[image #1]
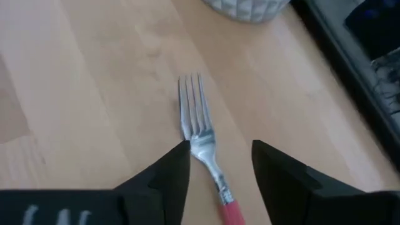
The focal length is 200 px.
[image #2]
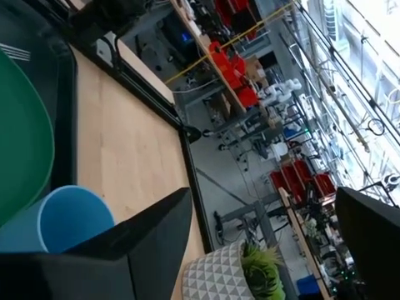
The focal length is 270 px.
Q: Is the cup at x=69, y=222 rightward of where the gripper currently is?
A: No.
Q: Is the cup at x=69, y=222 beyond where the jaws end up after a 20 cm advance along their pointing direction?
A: No.
